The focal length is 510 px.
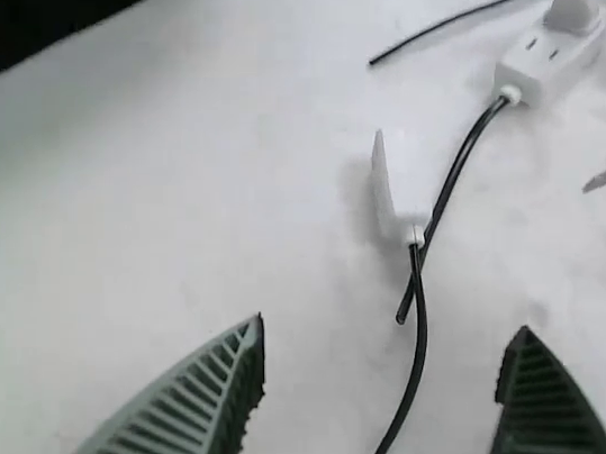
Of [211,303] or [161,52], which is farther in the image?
[161,52]

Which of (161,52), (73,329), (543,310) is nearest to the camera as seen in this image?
(543,310)

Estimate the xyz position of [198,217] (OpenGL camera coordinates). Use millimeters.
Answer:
(-51, 5, -248)

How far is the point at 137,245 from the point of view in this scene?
24.9 cm

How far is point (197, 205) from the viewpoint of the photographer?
25.0 centimetres

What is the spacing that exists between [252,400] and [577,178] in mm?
178

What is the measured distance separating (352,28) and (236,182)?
0.351 ft

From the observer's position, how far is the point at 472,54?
0.846 ft

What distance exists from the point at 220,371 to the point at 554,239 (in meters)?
0.164

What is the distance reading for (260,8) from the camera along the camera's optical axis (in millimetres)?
296

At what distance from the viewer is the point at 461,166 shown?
0.763 ft

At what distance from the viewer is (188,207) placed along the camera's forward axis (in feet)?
0.821

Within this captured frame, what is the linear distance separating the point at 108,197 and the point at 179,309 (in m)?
0.074

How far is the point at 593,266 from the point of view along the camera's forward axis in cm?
21.0

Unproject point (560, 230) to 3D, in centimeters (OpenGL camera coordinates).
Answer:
(10.6, -0.2, -21.7)

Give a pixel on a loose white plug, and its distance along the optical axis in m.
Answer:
(387,190), 0.224 m

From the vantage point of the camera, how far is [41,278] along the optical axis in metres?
0.256
